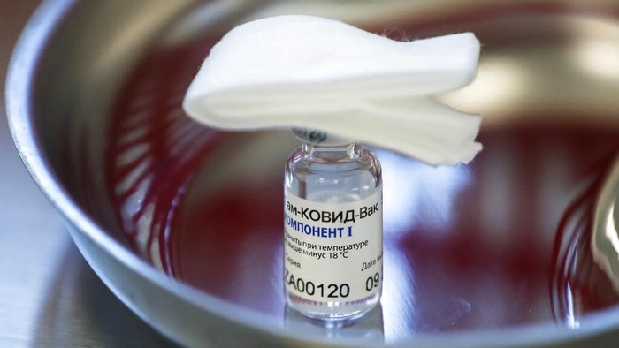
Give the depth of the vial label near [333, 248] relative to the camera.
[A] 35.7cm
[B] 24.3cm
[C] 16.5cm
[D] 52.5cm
[B]
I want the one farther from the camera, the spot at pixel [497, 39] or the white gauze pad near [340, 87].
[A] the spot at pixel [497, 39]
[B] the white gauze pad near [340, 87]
[A]
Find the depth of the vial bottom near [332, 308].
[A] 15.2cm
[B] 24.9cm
[B]
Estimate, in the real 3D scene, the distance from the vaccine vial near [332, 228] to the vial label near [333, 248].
0.4cm.
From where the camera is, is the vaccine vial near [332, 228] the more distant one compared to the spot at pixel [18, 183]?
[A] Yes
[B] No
[B]
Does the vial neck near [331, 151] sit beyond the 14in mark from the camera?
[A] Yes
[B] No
[B]
